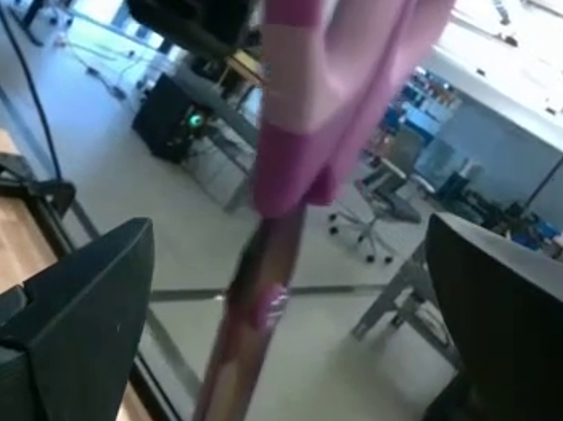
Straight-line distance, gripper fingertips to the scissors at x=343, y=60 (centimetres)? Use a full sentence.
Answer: Right now, the scissors at x=343, y=60 is 4.1 cm from the gripper tips.
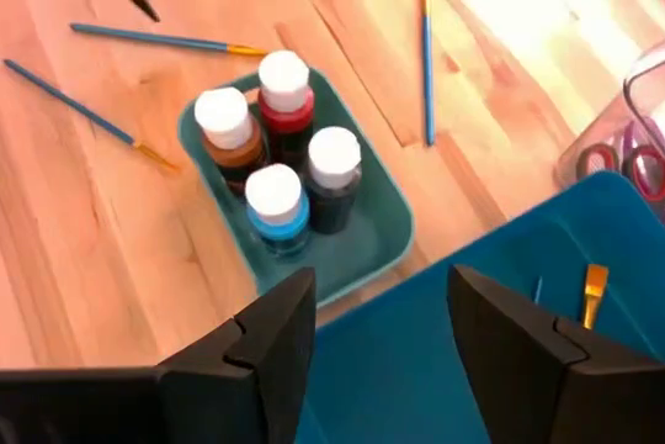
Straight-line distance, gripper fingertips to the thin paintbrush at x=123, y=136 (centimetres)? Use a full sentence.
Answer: Right now, the thin paintbrush at x=123, y=136 is 28.0 cm from the gripper tips.
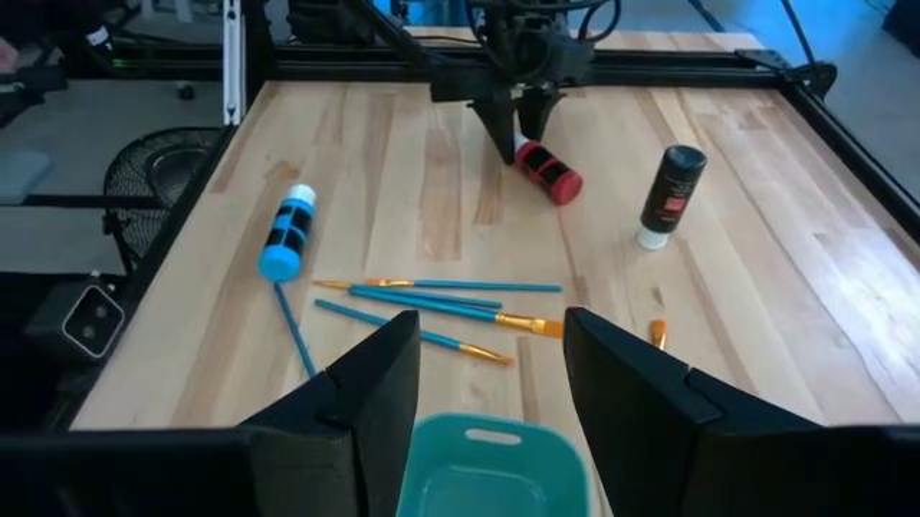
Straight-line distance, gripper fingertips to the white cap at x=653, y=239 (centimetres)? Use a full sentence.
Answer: Right now, the white cap at x=653, y=239 is 37.1 cm from the gripper tips.
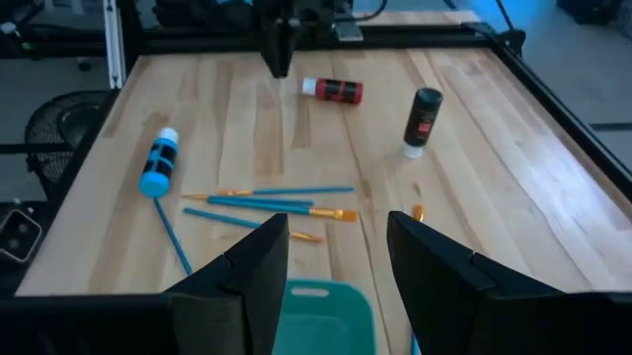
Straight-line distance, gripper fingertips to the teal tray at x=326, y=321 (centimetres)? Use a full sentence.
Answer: Right now, the teal tray at x=326, y=321 is 22.7 cm from the gripper tips.
